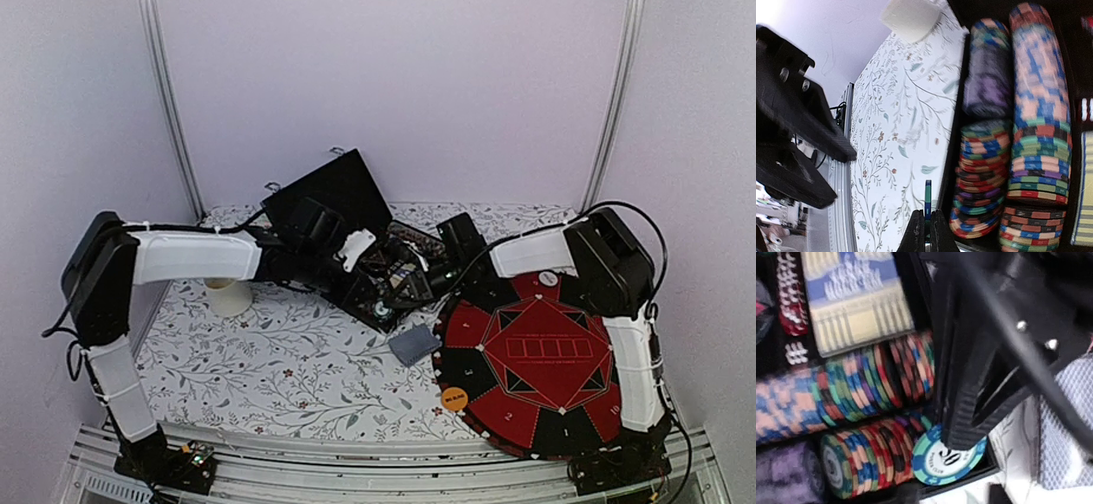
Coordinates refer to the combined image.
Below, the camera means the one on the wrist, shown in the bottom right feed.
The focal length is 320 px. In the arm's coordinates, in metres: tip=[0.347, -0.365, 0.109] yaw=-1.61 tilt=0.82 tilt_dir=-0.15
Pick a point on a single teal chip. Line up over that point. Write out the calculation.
Single teal chip: pixel (947, 462)
Where the gripper would land: (941, 482)
Error right in the picture ≈ 0.003 m
Error up in the picture ≈ 0.010 m
Picture right, in the arm's axes = (cos(yaw), sin(yaw)) = (cos(-1.61), sin(-1.61)) = (-0.039, -0.999)
Picture up, in the arm's axes = (-sin(yaw), cos(yaw)) = (0.999, -0.039)
Move = error right * picture right + error up * picture up = 0.003 * (-0.039, -0.999) + 0.010 * (0.999, -0.039) = (0.010, -0.003) m
Target = tip + move = (0.347, -0.365) + (0.010, -0.003) = (0.357, -0.368) m
Length of the move = sqrt(0.010^2 + (-0.003)^2) = 0.010 m
Lined up before moving (within 0.02 m)? 0.010 < 0.02, so yes
